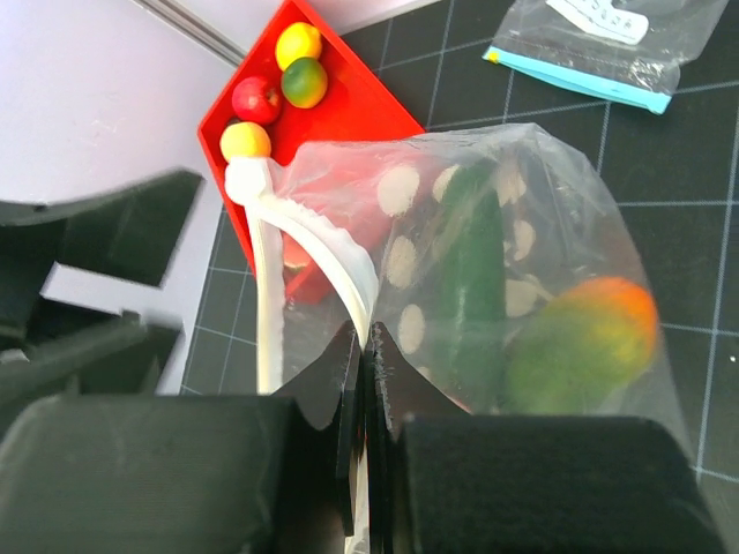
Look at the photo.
Work out how much farther the point at 255,69 lies from the camera than the point at 584,23 does. In cm, please. No need to be exact. Digits only.
30

Camera-to-point at 612,392 range, in cm? No need to be exact. Digits only.
37

Distance of the point at 22,383 from the lens, in cm? No need to be exact. Digits only.
14

From the camera's point of view, which is nearer: the point at 95,336 or the point at 349,271?
point at 349,271

Quick one: depth of the point at 348,366, in cm? No need to be exact. Digits only.
10

